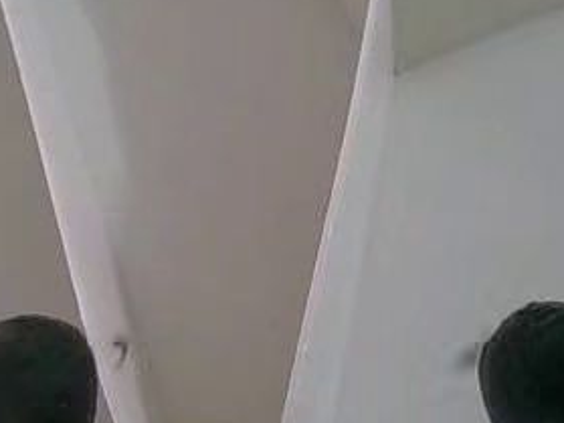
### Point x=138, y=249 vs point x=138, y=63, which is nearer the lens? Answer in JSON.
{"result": "point x=138, y=249"}

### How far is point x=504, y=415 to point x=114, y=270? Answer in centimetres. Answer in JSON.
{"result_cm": 8}

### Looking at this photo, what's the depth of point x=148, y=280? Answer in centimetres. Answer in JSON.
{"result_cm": 14}

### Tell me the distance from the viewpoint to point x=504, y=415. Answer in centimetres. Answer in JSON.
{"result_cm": 10}

